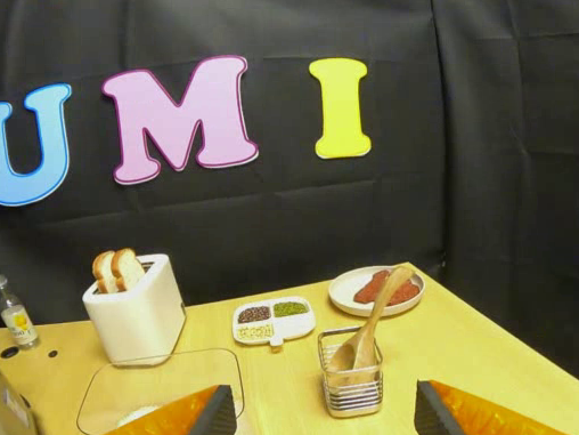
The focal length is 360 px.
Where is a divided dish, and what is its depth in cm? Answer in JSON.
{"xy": [274, 322], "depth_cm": 71.4}
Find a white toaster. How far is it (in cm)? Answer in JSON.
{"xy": [136, 320], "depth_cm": 56.6}
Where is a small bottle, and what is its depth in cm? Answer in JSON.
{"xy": [16, 322], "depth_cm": 58.8}
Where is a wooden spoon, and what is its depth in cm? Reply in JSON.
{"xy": [368, 322], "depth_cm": 46.8}
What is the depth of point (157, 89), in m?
0.78
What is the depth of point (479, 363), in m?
0.50
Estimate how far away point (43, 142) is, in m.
0.69
